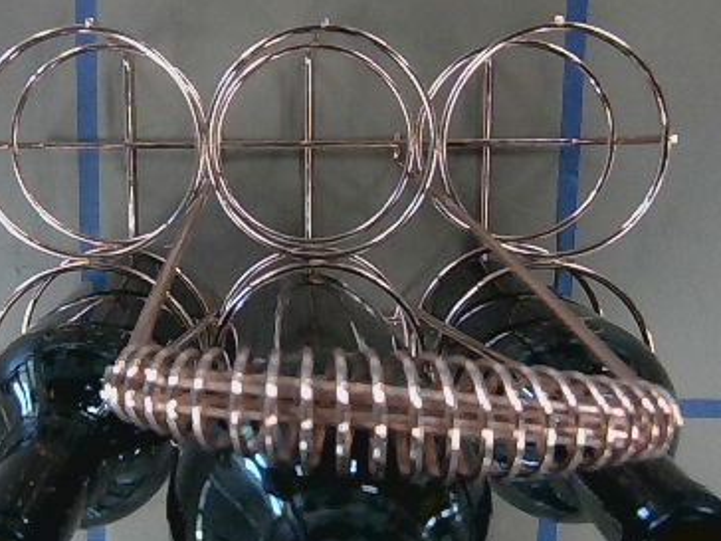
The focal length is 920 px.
Comparing how far the surface at (585, 187) and the surface at (238, 429) are from the camera, the nearer is the surface at (238, 429).
The camera sees the surface at (129, 68) at a depth of 440 mm.
The depth of the surface at (420, 413) is 143 mm.
The straight-line distance between the surface at (129, 68) and the surface at (533, 300) is 227 mm.
The 3D distance between the surface at (238, 429) and the surface at (585, 187) comes to 358 mm.
